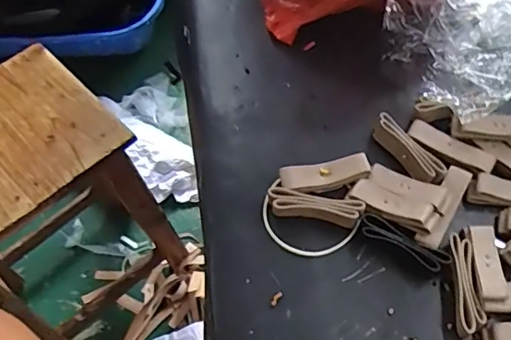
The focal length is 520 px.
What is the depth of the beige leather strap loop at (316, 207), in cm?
36.7
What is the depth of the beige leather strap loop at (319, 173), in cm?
38.0
